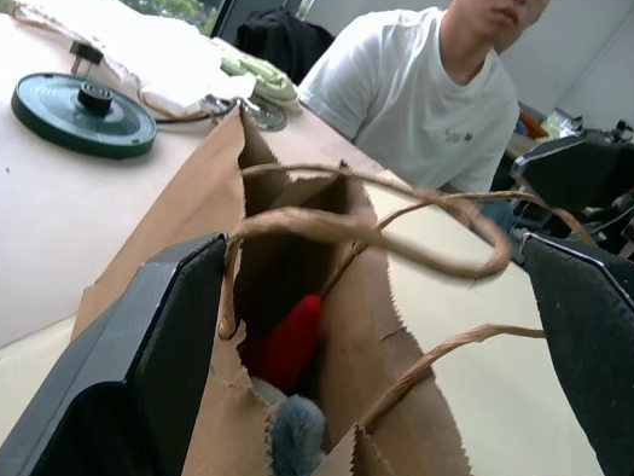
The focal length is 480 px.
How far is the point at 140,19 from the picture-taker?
569 millimetres

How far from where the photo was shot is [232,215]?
0.160 m

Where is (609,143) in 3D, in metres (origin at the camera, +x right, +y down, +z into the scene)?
(0.100, -0.032, 0.156)

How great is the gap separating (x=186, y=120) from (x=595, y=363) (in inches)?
20.72

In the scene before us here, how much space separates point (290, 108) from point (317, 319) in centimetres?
63.5

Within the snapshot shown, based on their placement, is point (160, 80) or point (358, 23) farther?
point (358, 23)

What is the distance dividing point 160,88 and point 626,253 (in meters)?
0.473

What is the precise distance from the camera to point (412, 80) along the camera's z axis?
890mm

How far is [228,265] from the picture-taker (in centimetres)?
11.4

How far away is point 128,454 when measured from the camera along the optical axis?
0.216ft

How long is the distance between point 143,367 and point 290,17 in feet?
3.309

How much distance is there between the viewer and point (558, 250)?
3.57 inches

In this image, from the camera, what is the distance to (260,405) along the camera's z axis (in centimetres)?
11.2

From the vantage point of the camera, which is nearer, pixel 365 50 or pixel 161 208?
pixel 161 208

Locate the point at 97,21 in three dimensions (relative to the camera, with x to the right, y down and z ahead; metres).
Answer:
(-0.240, -0.237, 0.518)

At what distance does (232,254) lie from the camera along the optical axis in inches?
4.74

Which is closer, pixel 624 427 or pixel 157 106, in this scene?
pixel 624 427
